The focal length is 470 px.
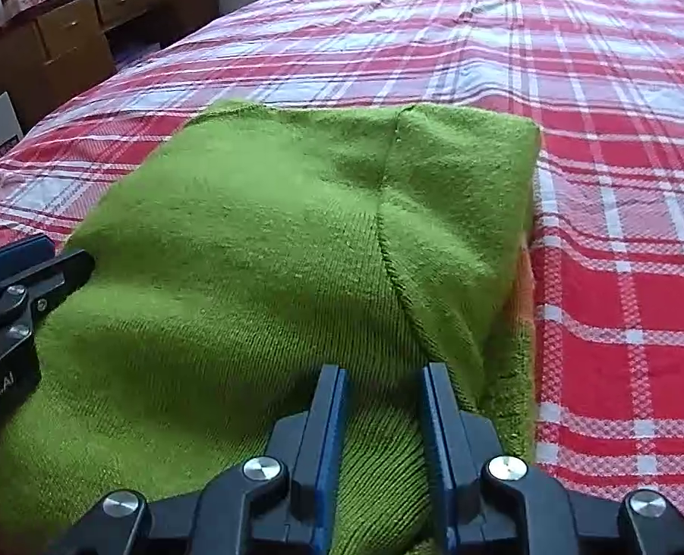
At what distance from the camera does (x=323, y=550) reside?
2.70 inches

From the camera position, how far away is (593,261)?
6.67 inches

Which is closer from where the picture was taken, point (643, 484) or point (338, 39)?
point (643, 484)

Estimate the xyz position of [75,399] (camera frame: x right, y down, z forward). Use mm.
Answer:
(-82, 38, 122)

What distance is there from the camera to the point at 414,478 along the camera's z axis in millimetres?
104

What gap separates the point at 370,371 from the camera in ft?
0.39

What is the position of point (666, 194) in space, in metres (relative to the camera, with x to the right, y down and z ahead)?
(0.164, -0.041, 0.190)

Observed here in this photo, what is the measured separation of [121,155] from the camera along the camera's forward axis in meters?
0.33

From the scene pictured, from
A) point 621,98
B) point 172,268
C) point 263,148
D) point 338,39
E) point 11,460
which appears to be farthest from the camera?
point 338,39

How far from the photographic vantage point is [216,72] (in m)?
0.45

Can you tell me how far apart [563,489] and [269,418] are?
0.08 metres

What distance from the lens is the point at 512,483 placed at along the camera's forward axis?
0.07 meters

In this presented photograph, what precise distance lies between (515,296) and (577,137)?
0.16 metres

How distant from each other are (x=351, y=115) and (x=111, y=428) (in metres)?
0.17

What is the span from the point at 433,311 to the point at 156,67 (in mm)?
556

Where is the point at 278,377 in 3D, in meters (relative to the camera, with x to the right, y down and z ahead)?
(-0.017, 0.027, 0.121)

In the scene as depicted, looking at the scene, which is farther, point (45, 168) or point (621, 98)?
point (45, 168)

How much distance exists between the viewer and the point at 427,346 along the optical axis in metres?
0.12

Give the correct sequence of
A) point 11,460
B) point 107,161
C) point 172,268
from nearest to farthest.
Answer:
1. point 11,460
2. point 172,268
3. point 107,161

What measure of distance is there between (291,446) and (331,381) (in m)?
0.02

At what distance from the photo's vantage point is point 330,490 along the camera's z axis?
0.08 m

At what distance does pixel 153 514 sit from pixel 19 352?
0.252ft

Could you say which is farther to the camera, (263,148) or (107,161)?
(107,161)
